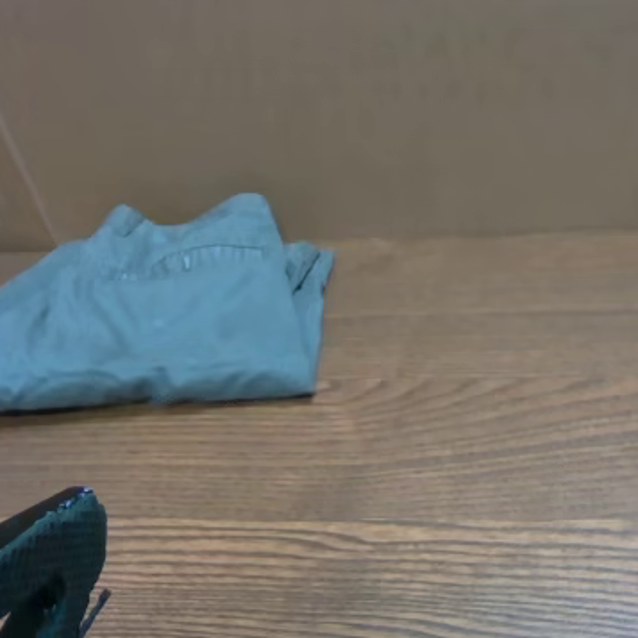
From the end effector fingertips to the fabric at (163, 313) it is 38.3cm.
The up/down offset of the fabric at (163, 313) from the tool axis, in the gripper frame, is 11.8cm down.
